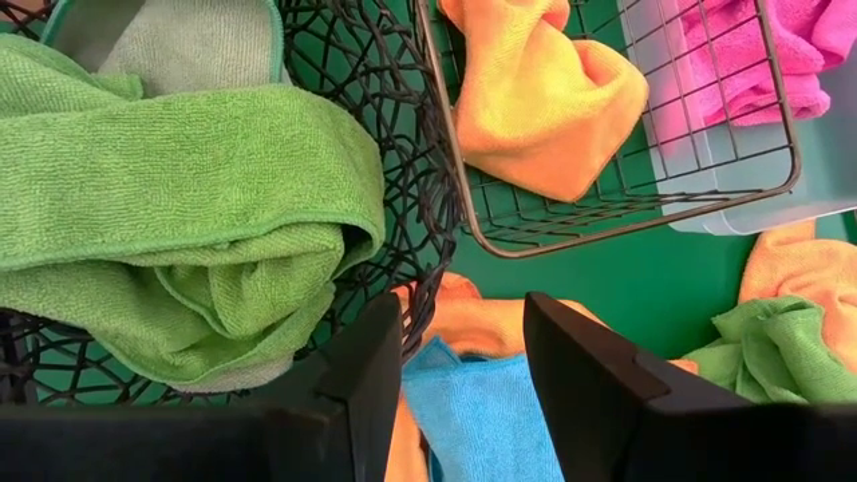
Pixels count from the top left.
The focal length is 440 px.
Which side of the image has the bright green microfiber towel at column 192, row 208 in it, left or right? left
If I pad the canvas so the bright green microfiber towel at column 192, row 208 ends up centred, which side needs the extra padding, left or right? left
